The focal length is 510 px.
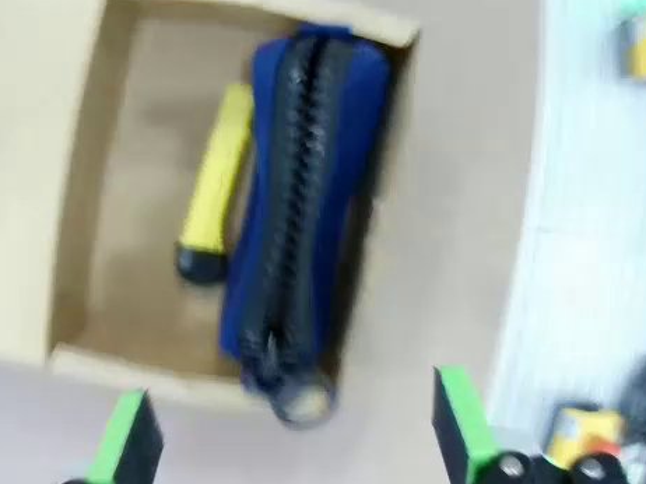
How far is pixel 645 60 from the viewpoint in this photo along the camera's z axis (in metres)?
0.491

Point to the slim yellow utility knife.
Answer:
(218, 178)

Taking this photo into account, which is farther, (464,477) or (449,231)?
(449,231)

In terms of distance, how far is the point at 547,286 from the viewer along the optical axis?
0.563 m

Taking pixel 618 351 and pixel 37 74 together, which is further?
pixel 618 351

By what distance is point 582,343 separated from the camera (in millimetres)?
584

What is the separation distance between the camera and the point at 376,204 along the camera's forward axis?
0.980 ft

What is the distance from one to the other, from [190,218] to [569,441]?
1.717 ft

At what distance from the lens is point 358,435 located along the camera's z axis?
0.399 meters

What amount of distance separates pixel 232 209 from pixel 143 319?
0.351ft

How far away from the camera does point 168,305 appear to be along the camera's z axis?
0.360 metres

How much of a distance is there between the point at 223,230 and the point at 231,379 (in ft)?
0.349

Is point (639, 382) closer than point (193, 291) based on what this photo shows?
No

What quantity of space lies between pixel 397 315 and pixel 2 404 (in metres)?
0.333

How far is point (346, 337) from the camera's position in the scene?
0.309m

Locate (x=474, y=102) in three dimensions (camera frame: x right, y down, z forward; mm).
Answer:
(120, -108, 375)

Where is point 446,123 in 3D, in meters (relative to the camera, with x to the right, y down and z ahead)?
(0.095, -0.090, 0.374)

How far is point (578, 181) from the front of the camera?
549 mm
